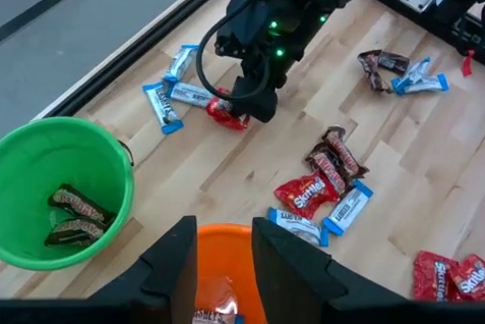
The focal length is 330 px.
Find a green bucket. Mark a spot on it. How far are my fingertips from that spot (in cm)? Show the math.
Where the fingertips would meet: pixel (226, 231), depth ~ 11.0 cm
Green bucket: pixel (51, 191), depth ~ 45.2 cm
Ahead = object depth - fingertip depth = 45.2 - 11.0 = 34.2 cm
Right of the fingertips ~ -20.9 cm
Down from the fingertips ~ 0.5 cm
Straight-line distance = sqrt(ahead**2 + right**2 + down**2) = sqrt(34.2**2 + (-20.9)**2 + 0.5**2) = 40.1 cm
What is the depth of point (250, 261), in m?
0.380
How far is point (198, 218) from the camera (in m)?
0.481
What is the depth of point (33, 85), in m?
1.496
